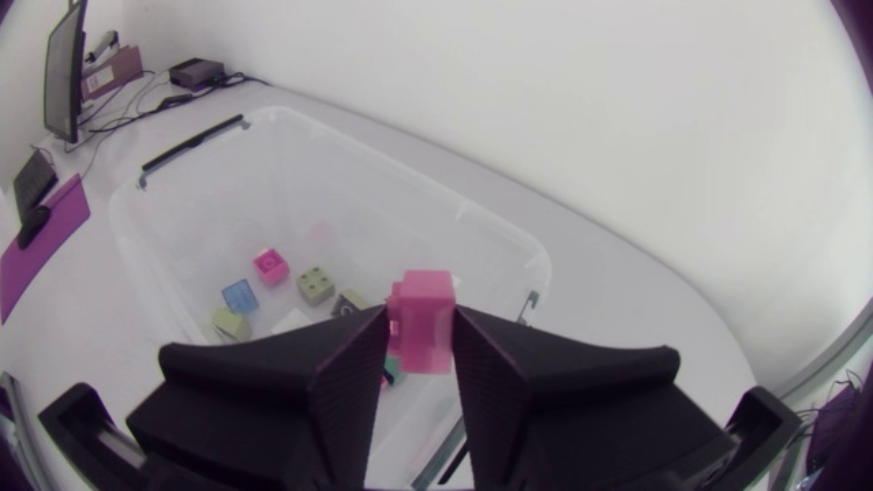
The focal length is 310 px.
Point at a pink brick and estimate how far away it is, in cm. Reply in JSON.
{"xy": [424, 295], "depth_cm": 10.1}
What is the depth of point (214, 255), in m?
0.277
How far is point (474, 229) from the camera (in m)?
0.206
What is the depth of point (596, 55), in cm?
35.8
